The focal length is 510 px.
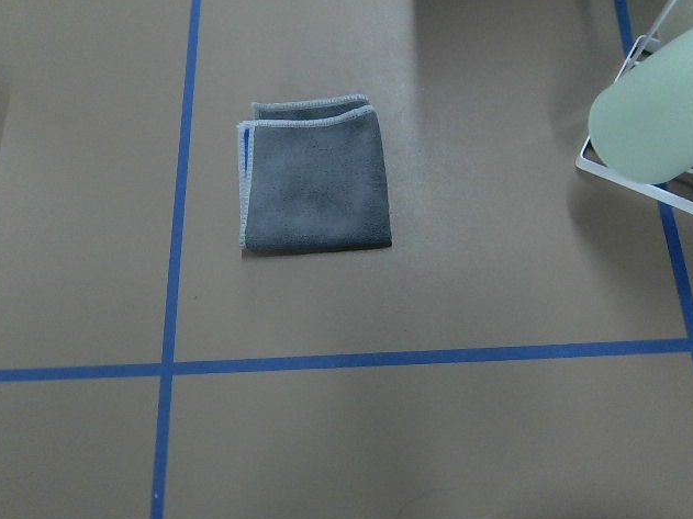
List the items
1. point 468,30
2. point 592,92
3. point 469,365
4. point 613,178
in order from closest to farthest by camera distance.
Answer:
point 469,365, point 613,178, point 592,92, point 468,30

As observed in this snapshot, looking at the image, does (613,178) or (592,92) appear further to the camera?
(592,92)

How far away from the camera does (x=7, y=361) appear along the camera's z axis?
41.9 centimetres

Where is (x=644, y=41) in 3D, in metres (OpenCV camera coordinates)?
(0.249, -0.183, 0.423)

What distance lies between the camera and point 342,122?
1.416 ft

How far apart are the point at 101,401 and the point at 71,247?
137mm

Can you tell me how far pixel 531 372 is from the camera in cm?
37.1

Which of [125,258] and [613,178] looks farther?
[125,258]

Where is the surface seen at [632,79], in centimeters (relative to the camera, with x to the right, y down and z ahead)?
(17.9, -11.3, 31.7)

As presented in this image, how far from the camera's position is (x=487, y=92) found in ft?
1.44

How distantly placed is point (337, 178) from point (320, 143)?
3.7 cm

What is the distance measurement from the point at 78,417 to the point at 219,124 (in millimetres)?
272

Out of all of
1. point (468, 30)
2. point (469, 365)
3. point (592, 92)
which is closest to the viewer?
point (469, 365)

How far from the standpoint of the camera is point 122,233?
44.0 cm

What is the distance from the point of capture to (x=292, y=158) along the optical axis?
16.91 inches

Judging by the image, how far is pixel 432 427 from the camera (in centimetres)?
36.8

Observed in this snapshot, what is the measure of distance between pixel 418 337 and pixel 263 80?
272 millimetres

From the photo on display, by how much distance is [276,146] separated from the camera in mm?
434

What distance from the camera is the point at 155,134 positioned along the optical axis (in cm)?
46.5

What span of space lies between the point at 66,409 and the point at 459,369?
310 millimetres

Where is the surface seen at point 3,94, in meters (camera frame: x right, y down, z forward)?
(-0.338, -0.163, 0.498)

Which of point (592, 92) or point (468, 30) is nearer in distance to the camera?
point (592, 92)

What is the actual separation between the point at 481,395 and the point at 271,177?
0.24 metres
